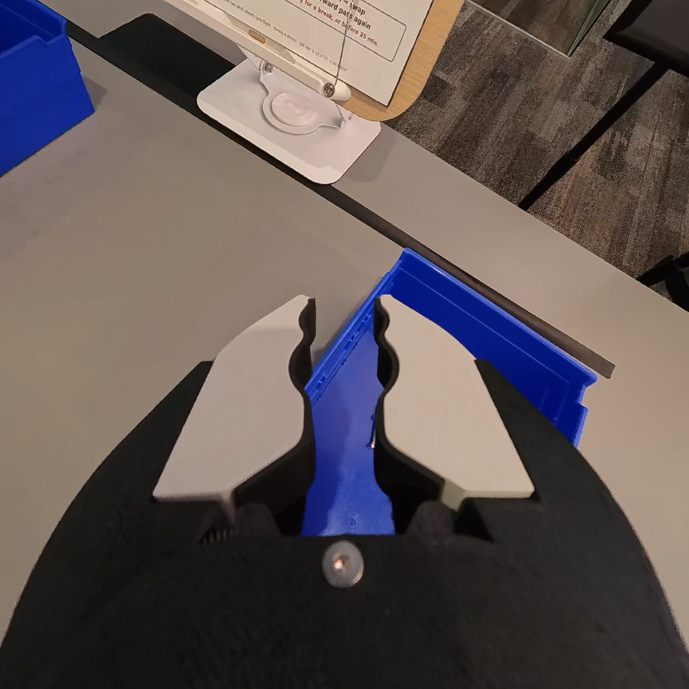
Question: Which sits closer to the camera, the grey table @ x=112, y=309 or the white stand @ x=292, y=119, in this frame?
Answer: grey table

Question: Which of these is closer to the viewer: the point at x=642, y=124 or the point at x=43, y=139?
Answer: point at x=43, y=139

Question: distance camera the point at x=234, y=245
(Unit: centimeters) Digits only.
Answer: 40.5

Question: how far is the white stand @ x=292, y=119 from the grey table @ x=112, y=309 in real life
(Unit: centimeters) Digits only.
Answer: 33.9

